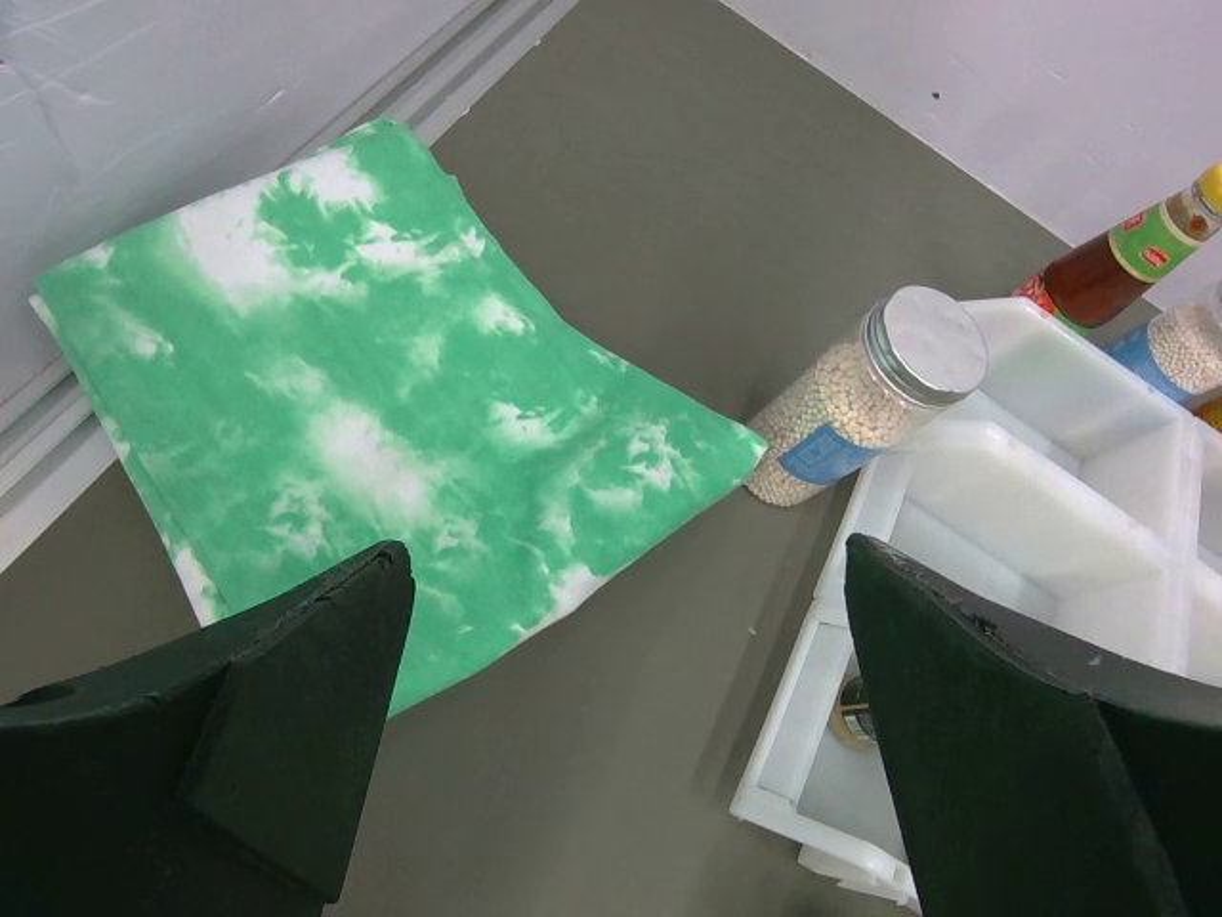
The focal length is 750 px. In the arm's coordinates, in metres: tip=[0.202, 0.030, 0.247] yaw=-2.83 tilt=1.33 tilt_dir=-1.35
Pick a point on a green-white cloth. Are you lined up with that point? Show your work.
Green-white cloth: pixel (319, 363)
Spot straight below the gripper: (461, 701)
Gap right in the picture ≈ -0.087 m
Gap up in the picture ≈ 0.148 m
Picture right, in the arm's axes = (cos(yaw), sin(yaw)) = (cos(-2.83), sin(-2.83)) = (-0.952, -0.307)
Picture up, in the arm's axes = (-sin(yaw), cos(yaw)) = (0.307, -0.952)
Move = gap right × picture right + gap up × picture up = -0.087 × (-0.952, -0.307) + 0.148 × (0.307, -0.952) = (0.128, -0.114) m
Target = tip + move = (0.202, 0.030) + (0.128, -0.114) = (0.330, -0.084) m
Length of the move = √(0.128² + (-0.114)²) = 0.171 m
Lined up (within 0.02 m)? 0.171 ≥ 0.02, so no
